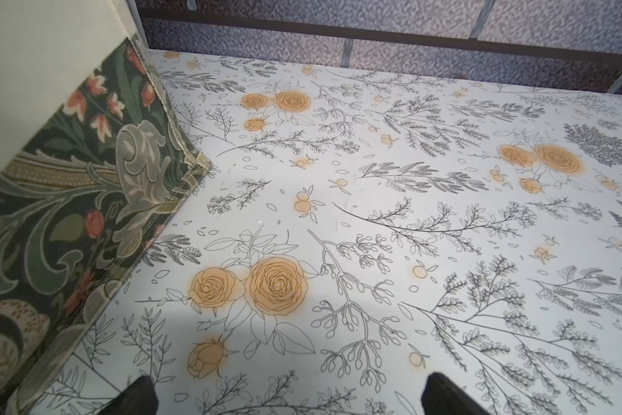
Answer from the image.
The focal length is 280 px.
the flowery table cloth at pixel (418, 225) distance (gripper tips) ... 173 mm.
